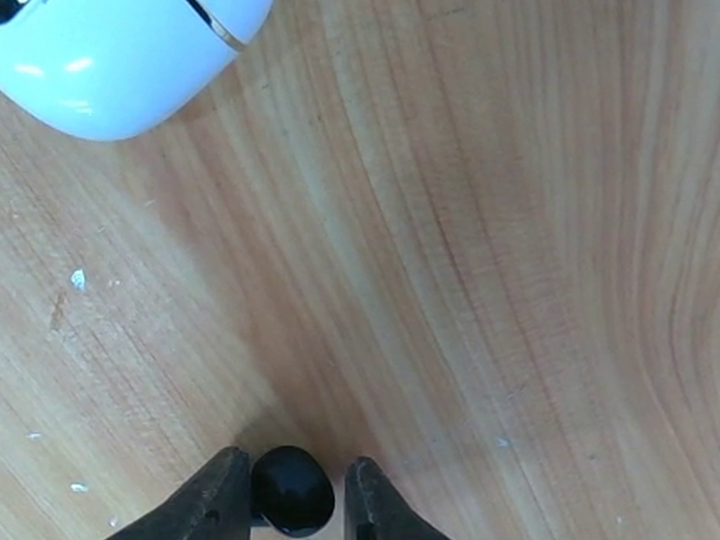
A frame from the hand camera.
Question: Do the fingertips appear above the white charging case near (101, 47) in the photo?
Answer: No.

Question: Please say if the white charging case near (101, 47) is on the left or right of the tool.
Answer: Left, that's it.

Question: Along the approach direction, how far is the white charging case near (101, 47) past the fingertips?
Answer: 0.4 in.

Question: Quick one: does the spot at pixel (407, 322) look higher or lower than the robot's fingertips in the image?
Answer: The spot at pixel (407, 322) is higher in the image.

